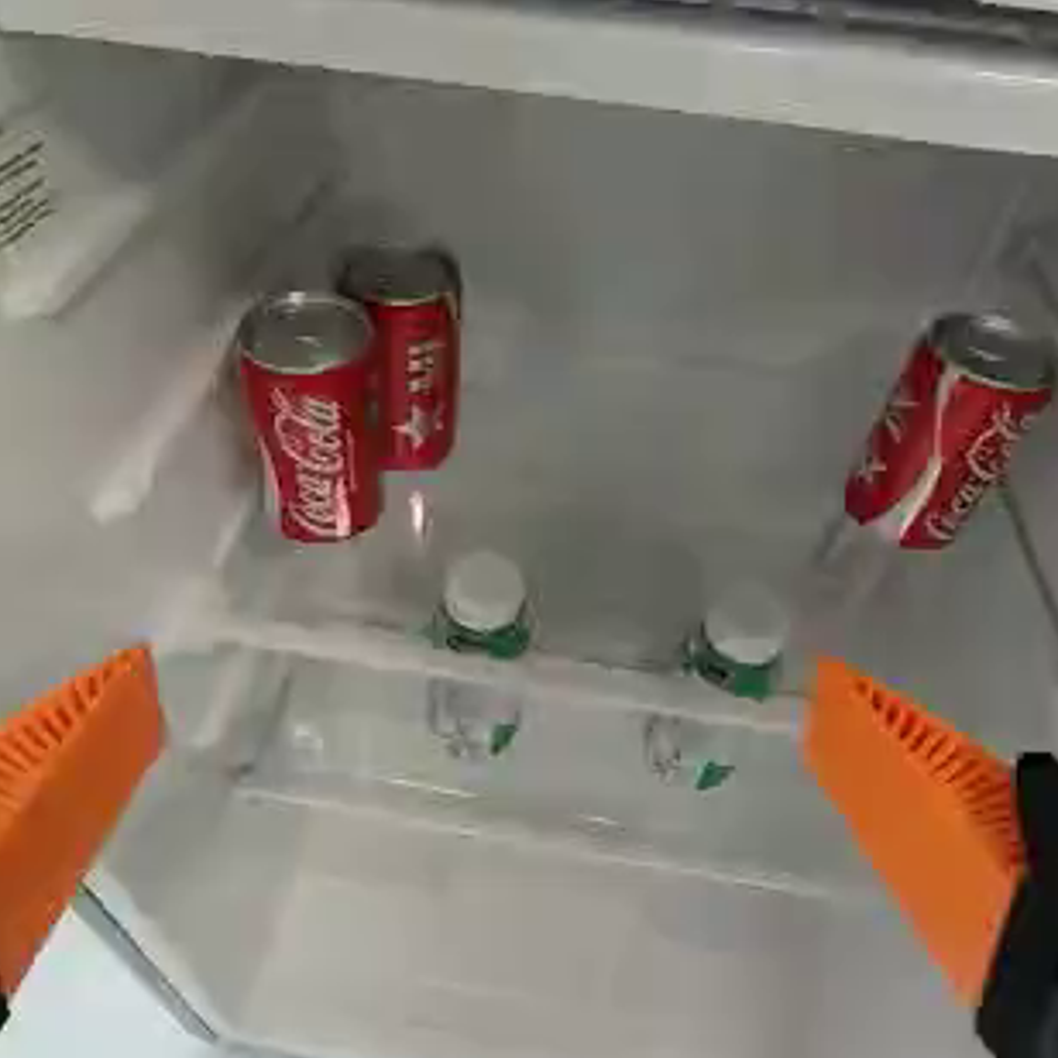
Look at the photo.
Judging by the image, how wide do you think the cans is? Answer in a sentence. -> I'd put it at 51 millimeters.
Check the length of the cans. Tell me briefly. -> Roughly 113 millimeters.
